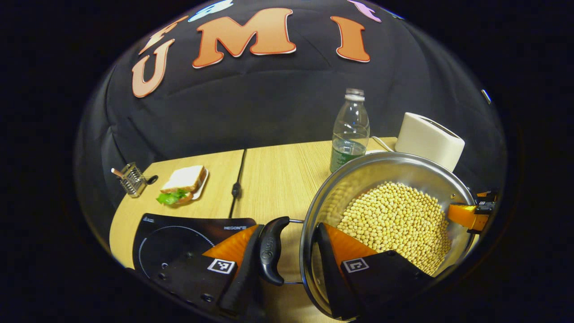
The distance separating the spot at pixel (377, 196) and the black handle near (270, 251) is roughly 17.3 centimeters.
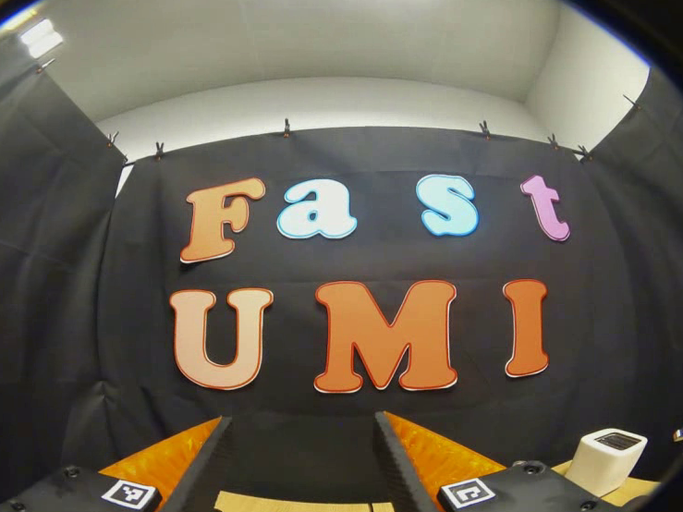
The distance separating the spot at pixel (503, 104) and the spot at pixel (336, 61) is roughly 151.4 centimeters.
